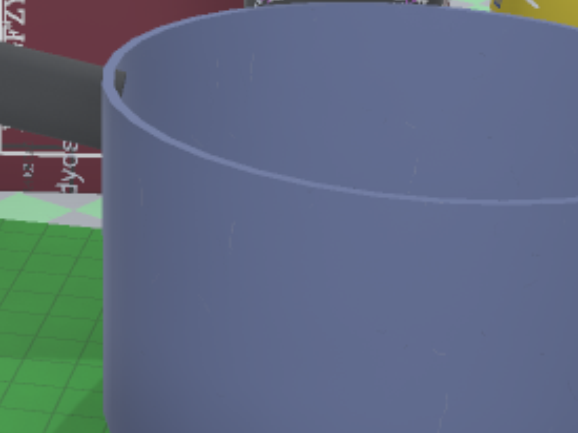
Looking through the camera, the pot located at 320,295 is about 17 in away.
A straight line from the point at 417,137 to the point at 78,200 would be 6 in long.
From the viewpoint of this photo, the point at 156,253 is 18 in away.
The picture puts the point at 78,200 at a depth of 27 in.
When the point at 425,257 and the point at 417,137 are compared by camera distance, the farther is the point at 417,137.
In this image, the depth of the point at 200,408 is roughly 18 in.
